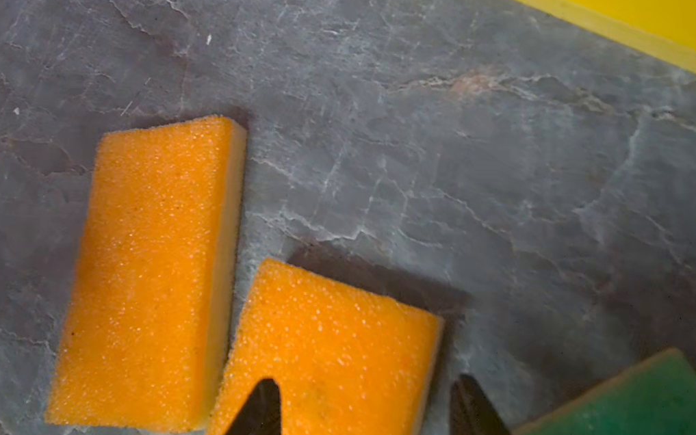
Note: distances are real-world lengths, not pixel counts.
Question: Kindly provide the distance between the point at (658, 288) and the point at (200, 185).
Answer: 17.2 cm

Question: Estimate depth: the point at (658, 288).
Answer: 15.1 cm

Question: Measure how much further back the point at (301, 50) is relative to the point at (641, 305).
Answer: 6.5 cm

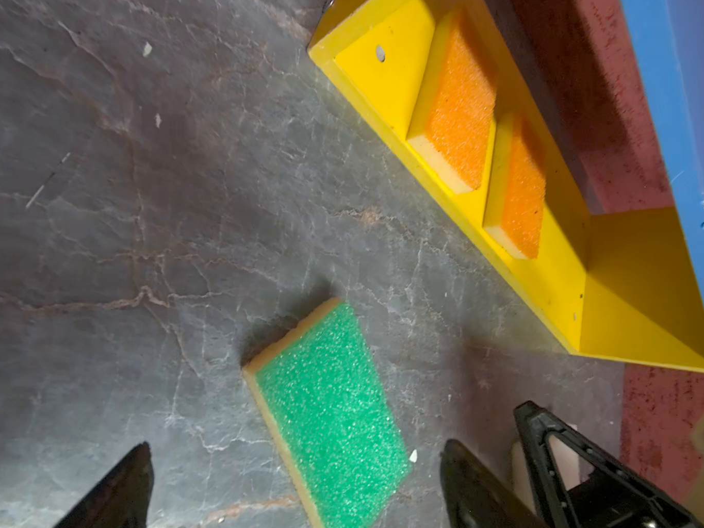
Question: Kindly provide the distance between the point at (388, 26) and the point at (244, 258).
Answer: 18.6 cm

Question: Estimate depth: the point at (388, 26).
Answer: 24.8 cm

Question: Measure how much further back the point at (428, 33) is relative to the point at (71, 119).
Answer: 16.3 cm

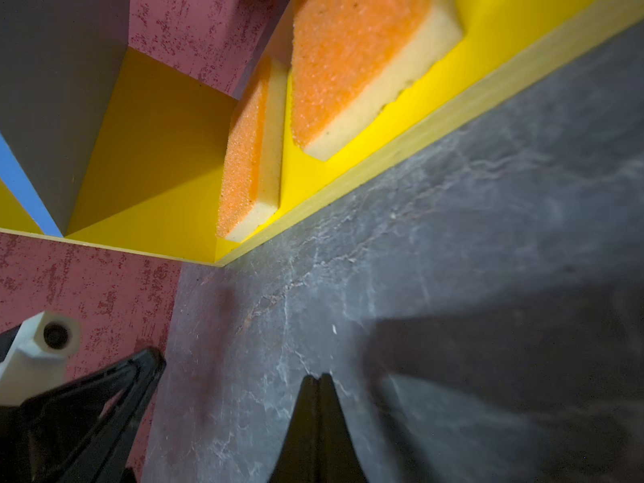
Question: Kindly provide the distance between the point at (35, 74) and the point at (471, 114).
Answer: 17.6 cm

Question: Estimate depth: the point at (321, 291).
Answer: 13.7 cm

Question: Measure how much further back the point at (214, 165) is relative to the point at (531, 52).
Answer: 23.0 cm

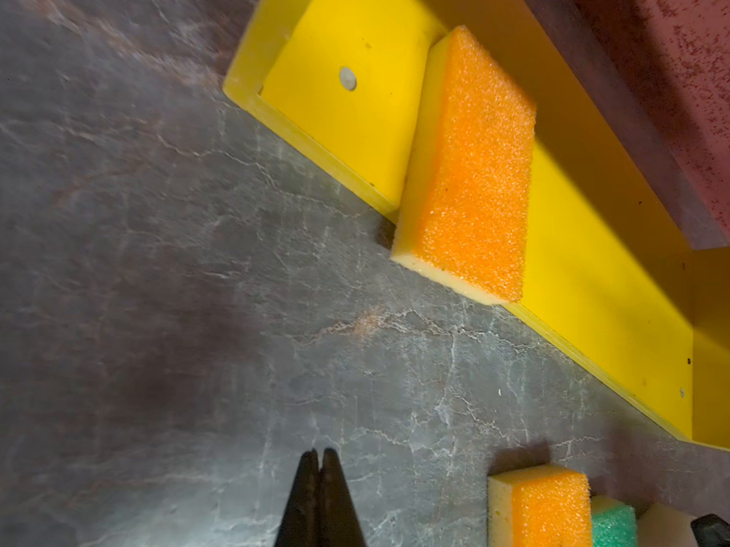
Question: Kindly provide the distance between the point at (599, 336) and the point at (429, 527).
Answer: 19.4 cm

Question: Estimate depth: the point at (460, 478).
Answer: 19.2 cm

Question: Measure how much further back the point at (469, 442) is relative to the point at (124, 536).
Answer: 10.3 cm

